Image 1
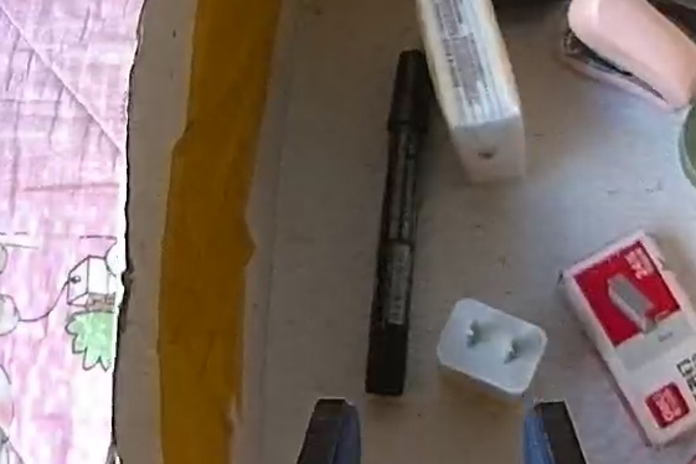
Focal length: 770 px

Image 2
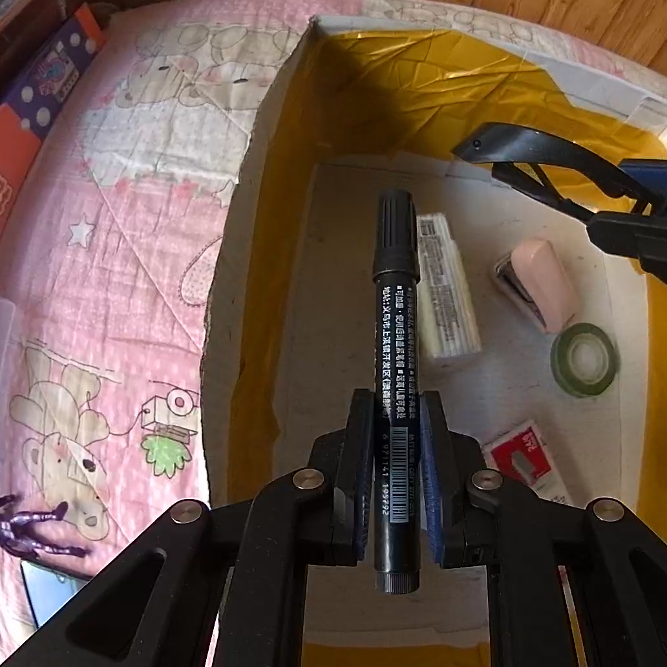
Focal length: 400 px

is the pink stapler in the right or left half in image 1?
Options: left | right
right
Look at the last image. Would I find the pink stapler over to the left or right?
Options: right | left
right
